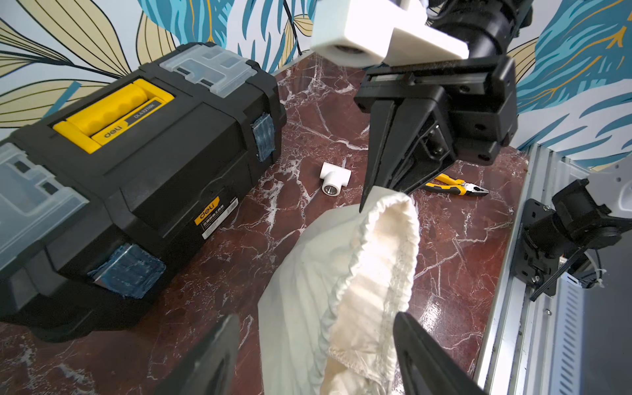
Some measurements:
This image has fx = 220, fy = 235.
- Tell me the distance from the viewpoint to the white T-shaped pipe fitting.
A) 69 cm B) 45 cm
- B) 45 cm
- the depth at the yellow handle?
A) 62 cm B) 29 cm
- B) 29 cm
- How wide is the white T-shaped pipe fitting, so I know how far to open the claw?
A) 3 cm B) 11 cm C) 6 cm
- C) 6 cm
